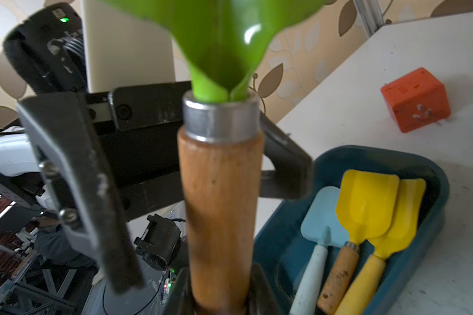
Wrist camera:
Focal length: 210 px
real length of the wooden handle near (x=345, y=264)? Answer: 0.08 m
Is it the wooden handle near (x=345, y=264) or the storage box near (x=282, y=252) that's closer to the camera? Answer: the wooden handle
